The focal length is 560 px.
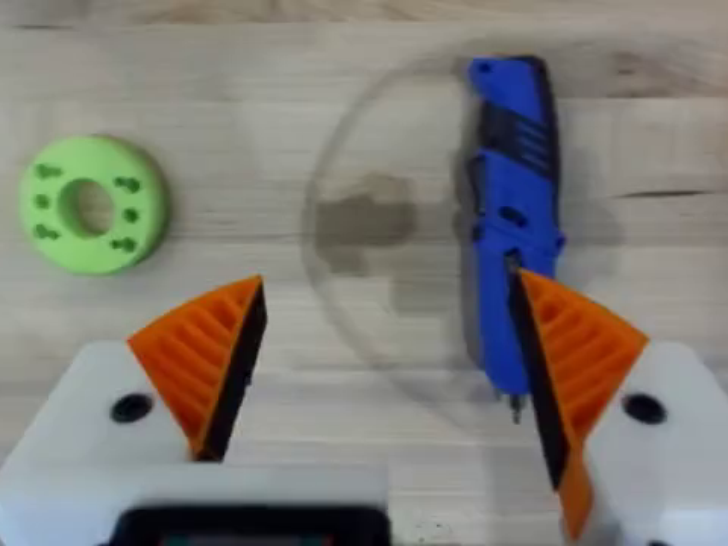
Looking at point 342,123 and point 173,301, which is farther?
point 173,301

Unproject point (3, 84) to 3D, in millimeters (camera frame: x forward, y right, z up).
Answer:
(363, -235, 124)

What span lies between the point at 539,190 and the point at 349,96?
0.432 feet

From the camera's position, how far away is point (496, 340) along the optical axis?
0.341 metres

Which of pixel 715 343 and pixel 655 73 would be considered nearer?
pixel 655 73

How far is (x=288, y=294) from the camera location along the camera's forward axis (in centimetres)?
38.1

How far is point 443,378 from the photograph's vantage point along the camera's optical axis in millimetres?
388

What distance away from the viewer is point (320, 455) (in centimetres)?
40.8

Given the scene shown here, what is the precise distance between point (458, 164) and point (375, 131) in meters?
0.058

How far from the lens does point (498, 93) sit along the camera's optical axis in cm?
31.0

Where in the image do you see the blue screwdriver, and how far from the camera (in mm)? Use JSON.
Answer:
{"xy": [508, 228], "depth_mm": 323}

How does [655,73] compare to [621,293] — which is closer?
[655,73]

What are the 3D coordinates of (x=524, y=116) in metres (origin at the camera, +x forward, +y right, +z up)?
(0.311, 0.090, 0.089)

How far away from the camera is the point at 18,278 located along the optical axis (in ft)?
1.284

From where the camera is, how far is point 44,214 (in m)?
0.360

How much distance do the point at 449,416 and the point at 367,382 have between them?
63 millimetres

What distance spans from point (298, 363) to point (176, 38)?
0.228 meters

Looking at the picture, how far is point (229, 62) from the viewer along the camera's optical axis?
0.351m
